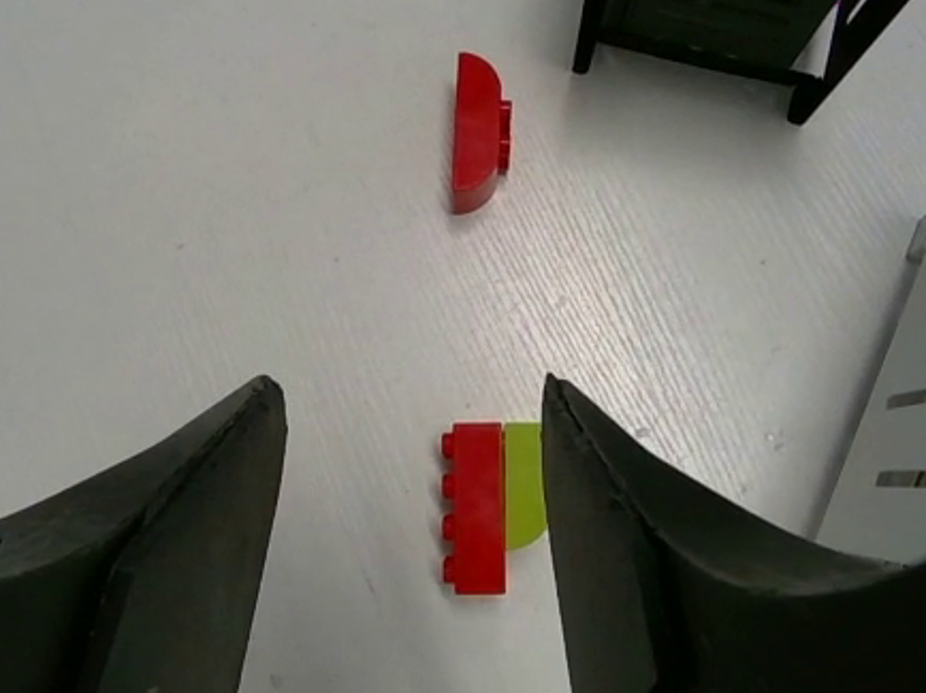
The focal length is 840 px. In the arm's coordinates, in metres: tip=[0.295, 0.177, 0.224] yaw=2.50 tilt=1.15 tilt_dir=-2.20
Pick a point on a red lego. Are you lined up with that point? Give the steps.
Red lego: at (472, 489)
Going straight down, the gripper lands at: (442, 473)
Offset right in the picture ≈ 0.012 m
Offset up in the picture ≈ -0.007 m
Picture right, in the arm's axes = (cos(yaw), sin(yaw)) = (cos(2.50), sin(2.50)) = (-0.801, 0.598)
Picture up, in the arm's axes = (-sin(yaw), cos(yaw)) = (-0.598, -0.801)
Move = offset right × picture right + offset up × picture up = 0.012 × (-0.801, 0.598) + (-0.007) × (-0.598, -0.801) = (-0.005, 0.013) m
New position = tip + move = (0.295, 0.177) + (-0.005, 0.013) = (0.290, 0.190) m
Distance to move = √((-0.005)² + 0.013²) = 0.014 m
Lined up (within 0.02 m)? 0.014 < 0.02, so yes
